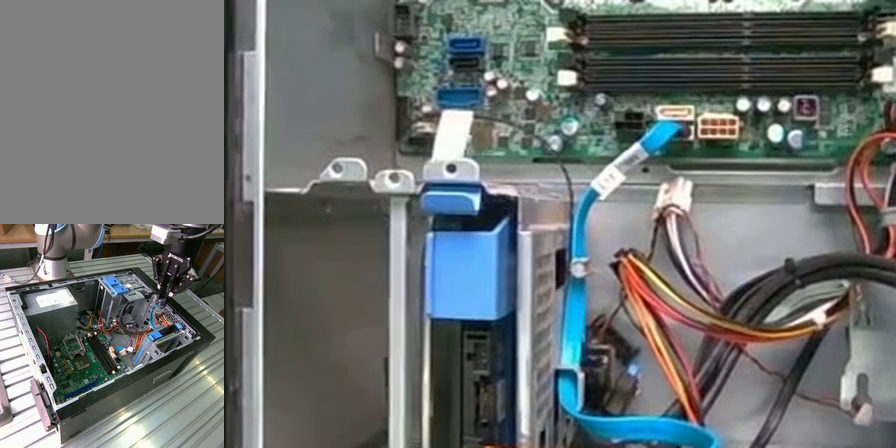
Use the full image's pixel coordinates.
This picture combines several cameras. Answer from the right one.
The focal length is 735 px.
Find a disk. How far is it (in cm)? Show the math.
Position in the image: (468, 397)
Edge pixels: (427, 370), (514, 370)
Span in pixels = 514 - 427 = 87 px
Physical span ~ 2.7 cm
Depth = focal length * physical span / span in pixels = 735 * 2.7 / 87 = 22.8 cm
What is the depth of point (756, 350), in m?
0.359
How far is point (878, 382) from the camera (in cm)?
30.1
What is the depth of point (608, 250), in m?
0.366
